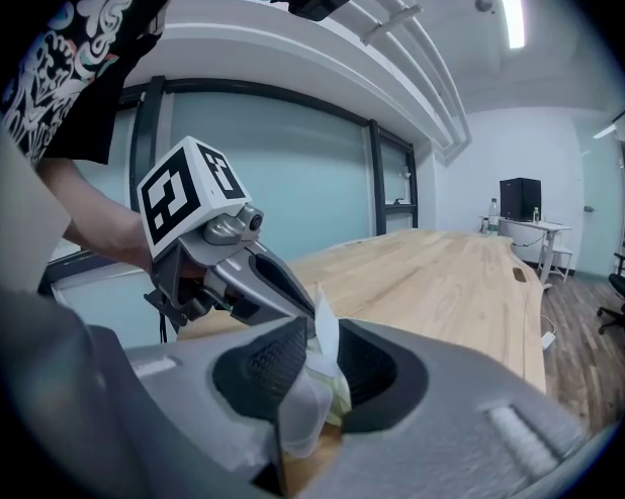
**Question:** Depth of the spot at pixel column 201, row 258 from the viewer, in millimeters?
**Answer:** Roughly 87 mm from the viewpoint.

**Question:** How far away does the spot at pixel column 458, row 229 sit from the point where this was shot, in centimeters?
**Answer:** Roughly 214.6 cm from the viewpoint.

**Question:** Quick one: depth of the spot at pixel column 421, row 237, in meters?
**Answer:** 0.751 m.

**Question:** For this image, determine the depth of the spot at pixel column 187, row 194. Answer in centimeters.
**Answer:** I'd estimate 7.7 cm.

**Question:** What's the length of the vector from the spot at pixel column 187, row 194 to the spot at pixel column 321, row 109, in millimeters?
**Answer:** About 1400 mm apart.

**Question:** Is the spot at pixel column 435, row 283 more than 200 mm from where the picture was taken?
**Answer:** Yep

